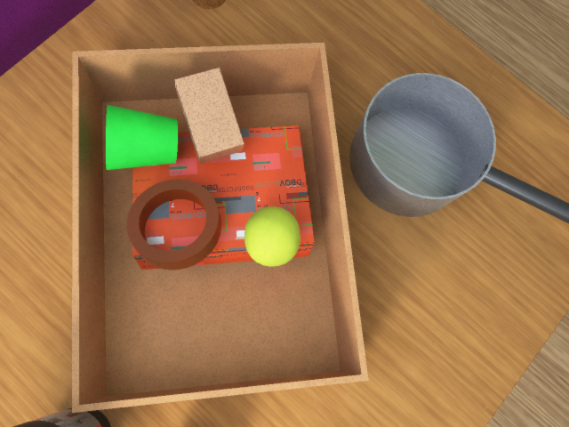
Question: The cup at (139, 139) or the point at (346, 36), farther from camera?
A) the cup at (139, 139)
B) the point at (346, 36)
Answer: B

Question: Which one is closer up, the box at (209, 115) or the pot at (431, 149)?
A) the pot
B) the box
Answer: B

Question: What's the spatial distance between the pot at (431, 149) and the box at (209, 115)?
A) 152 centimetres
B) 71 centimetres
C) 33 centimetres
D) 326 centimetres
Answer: C

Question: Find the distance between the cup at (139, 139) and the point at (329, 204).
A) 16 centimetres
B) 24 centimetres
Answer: B

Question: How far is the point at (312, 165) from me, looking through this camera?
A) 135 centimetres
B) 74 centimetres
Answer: B

